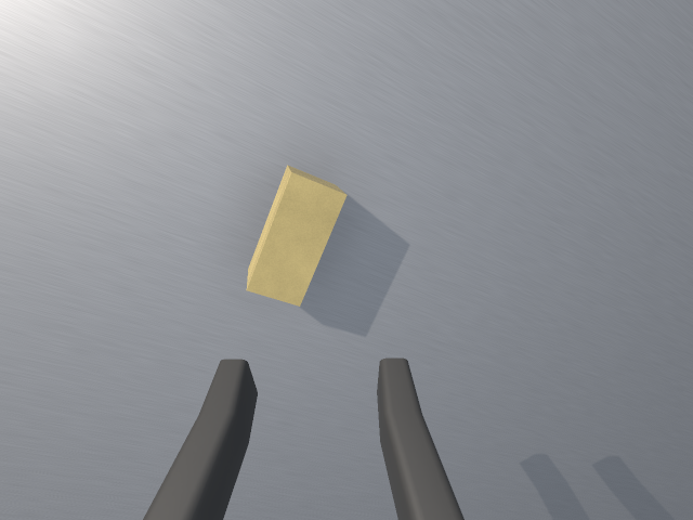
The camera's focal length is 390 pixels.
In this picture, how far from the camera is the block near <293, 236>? 21.9 centimeters
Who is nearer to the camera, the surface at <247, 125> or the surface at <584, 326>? the surface at <247, 125>
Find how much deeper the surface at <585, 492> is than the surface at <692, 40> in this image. 14.3 centimeters
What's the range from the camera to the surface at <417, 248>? 27.7 centimeters
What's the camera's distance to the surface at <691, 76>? 27.5 centimeters
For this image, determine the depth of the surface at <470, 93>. 24.8 centimeters
